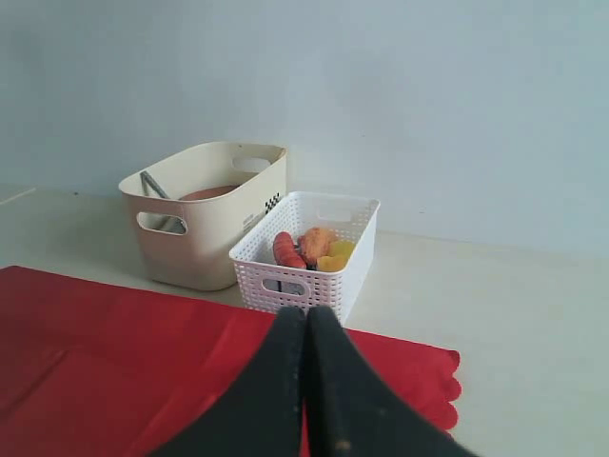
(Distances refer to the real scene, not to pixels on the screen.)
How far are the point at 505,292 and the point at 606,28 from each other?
338mm

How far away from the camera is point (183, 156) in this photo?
0.776m

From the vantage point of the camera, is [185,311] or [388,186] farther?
[388,186]

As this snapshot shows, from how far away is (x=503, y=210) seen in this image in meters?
0.698

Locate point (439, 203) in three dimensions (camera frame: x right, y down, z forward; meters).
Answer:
(0.213, -0.010, 0.732)

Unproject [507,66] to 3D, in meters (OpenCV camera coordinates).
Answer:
(0.263, -0.184, 0.607)

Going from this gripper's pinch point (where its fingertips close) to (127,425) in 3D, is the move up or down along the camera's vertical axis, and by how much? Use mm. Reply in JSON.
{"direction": "down", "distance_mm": 171}

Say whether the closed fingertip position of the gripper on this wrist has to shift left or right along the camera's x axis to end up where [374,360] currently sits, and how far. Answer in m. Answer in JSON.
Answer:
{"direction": "right", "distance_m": 0.073}

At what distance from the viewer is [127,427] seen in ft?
1.470

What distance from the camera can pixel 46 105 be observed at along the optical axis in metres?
0.972

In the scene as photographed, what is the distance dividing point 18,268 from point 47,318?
0.161 metres

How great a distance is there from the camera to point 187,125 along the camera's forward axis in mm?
854

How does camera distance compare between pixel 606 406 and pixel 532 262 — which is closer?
pixel 606 406

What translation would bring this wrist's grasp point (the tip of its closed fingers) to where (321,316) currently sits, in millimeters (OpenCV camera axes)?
(3, -9, -12)

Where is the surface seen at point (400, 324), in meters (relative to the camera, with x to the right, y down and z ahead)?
(0.118, 0.139, 0.570)

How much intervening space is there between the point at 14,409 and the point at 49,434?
59 mm

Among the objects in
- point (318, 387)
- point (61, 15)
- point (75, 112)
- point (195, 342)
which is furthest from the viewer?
point (75, 112)

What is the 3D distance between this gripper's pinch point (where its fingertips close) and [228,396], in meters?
0.046

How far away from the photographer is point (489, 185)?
68.8cm

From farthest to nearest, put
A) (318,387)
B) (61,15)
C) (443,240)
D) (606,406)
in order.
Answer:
(61,15) > (443,240) > (606,406) > (318,387)

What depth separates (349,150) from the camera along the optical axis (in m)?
0.751

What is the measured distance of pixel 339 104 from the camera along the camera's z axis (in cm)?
72.1

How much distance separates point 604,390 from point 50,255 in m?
0.792

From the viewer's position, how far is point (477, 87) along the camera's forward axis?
633mm

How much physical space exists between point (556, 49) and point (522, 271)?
0.963ft

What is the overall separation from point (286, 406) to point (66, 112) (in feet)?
3.386
